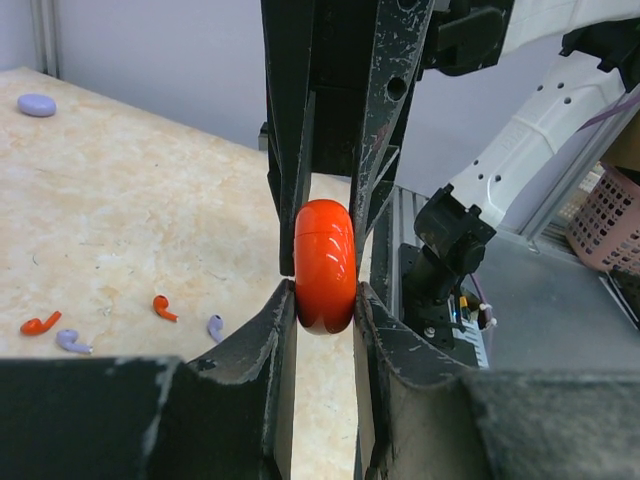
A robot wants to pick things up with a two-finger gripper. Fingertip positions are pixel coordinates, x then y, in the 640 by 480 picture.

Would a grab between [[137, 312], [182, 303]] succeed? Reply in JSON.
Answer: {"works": true}

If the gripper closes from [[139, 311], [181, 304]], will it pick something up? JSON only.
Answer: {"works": true}

